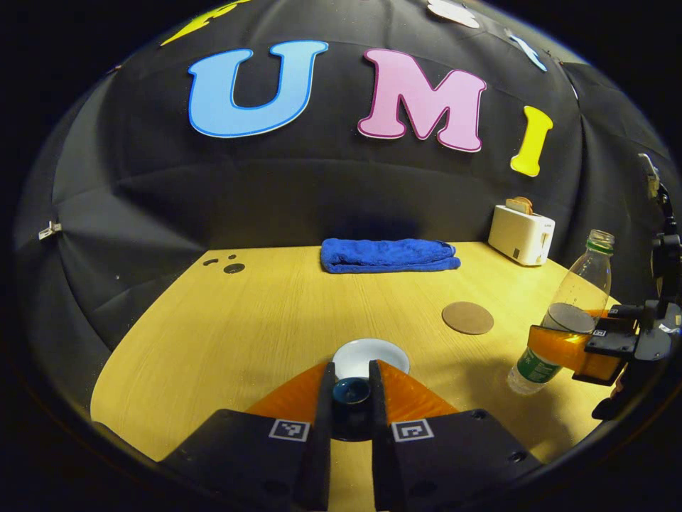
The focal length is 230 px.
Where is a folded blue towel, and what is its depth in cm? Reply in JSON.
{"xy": [389, 254], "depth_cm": 60.5}
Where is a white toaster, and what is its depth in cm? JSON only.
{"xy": [521, 234], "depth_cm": 52.0}
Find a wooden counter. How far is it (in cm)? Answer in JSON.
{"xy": [247, 333], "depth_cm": 32.3}
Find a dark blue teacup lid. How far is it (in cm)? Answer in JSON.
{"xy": [351, 392], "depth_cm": 10.6}
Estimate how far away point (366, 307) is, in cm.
40.6
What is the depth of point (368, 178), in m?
0.546
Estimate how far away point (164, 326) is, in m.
0.298
